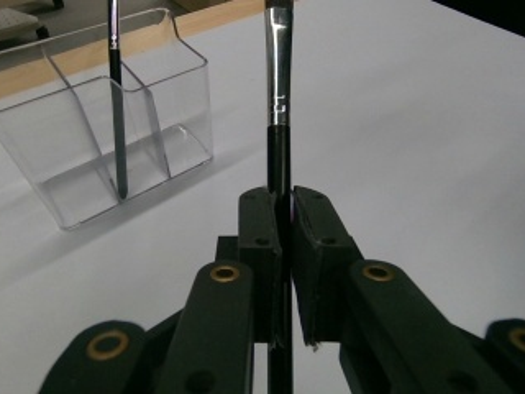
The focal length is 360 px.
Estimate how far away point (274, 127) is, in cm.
9.3
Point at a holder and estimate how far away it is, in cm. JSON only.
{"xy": [59, 119], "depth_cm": 19.2}
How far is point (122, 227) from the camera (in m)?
0.25
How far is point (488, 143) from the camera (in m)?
0.31
